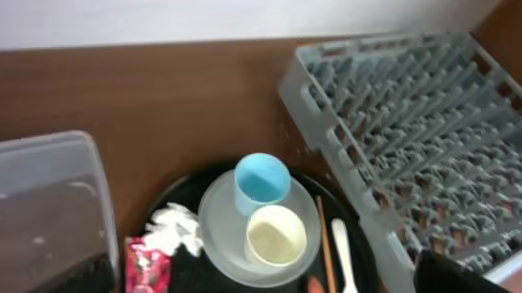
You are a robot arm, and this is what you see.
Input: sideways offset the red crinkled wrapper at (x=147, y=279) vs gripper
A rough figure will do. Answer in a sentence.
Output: Measured left/right from the fingertips, the red crinkled wrapper at (x=147, y=279) sits 15 centimeters to the left.
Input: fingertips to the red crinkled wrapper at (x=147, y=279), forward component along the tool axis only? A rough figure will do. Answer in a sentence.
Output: Along the gripper's pointing direction, the red crinkled wrapper at (x=147, y=279) lies ahead of the fingertips by 21 centimeters.
